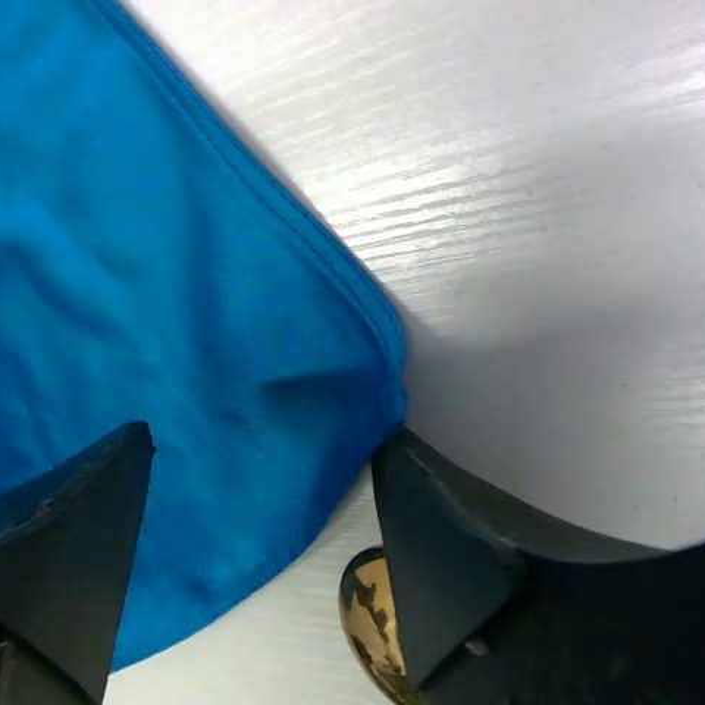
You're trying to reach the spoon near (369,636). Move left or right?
Right.
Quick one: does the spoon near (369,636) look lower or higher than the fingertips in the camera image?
Lower.
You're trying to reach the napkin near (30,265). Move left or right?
Left.
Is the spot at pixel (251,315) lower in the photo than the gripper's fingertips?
No.
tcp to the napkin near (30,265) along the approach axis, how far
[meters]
0.072 m.
